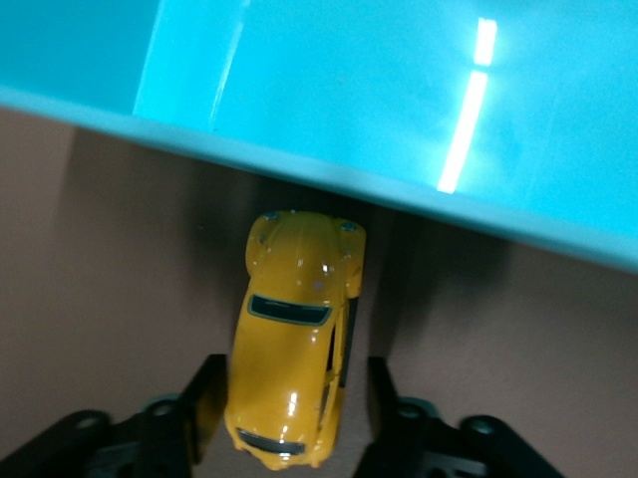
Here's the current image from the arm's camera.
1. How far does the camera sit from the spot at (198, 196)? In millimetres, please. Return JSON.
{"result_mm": 176}
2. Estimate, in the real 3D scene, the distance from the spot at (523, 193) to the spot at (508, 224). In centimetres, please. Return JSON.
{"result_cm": 9.5}
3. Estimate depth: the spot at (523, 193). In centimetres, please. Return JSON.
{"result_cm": 15.5}
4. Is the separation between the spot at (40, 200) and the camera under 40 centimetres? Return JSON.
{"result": true}
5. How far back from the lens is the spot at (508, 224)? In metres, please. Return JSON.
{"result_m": 0.073}
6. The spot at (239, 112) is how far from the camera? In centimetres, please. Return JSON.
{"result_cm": 17.2}
